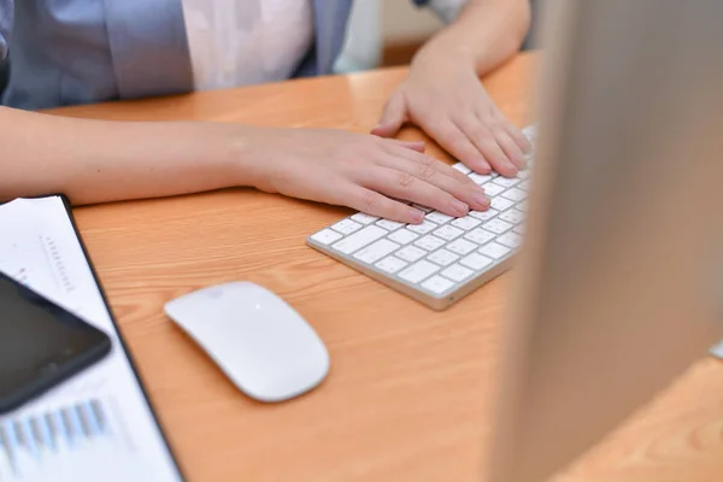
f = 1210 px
Query: From the camera, how far is the white keyboard at (x=438, y=242)?
Result: 860 millimeters
Query: Now find how far the mouse at (x=253, y=339) is from the white keyboard at (x=438, y=242).
Result: 170 millimeters
Query: In this picture, how far from the camera is the mouse at (x=253, y=339)?
Result: 760 millimeters
Query: Depth comparison between the point at (x=168, y=411) and the keyboard key at (x=359, y=240): which is farther?
Result: the keyboard key at (x=359, y=240)
Query: Which object has the greater depth, the point at (x=586, y=165) or the point at (x=163, y=371)?
Result: the point at (x=163, y=371)
Query: what's the real distance the point at (x=168, y=411) to the keyboard key at (x=359, y=240)
Result: 210 millimeters
Query: Tell me the distance from the viewpoint to the point at (x=242, y=350).
Result: 752 millimeters
Query: How far would I have to move to get from the point at (x=586, y=165) to the point at (x=163, y=371) in a straight line?
Result: 333 millimeters
